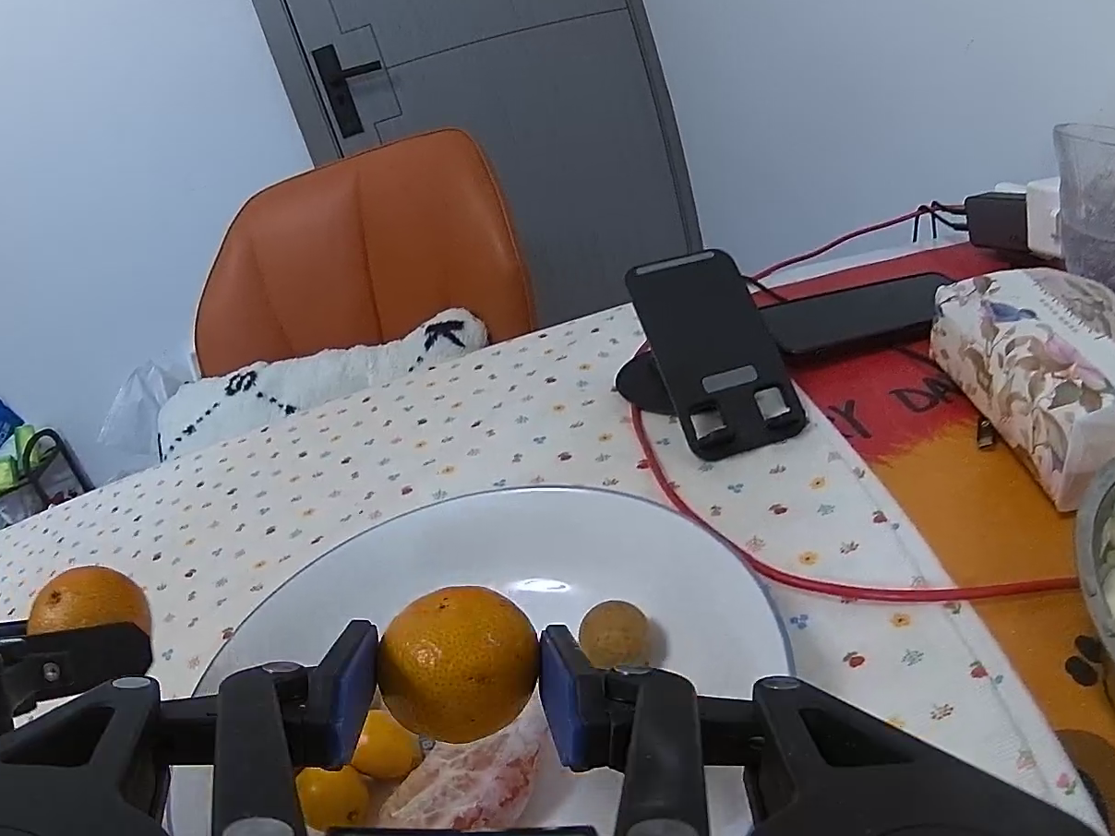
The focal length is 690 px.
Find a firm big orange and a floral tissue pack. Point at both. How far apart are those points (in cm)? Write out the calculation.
Firm big orange: at (460, 656), depth ≈ 12.7 cm
Floral tissue pack: at (1044, 348), depth ≈ 21.6 cm
Offset in the image plane ≈ 26.8 cm
Depth offset = 21.6 - 12.7 = 8.9 cm
Distance = √(offset in the image plane² + depth offset²) = √(26.8² + 8.9²) = 28.2 cm
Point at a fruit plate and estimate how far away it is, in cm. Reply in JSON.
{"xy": [562, 553], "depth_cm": 26.5}
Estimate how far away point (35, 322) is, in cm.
162.9
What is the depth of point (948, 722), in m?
0.166
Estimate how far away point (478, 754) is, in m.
0.198
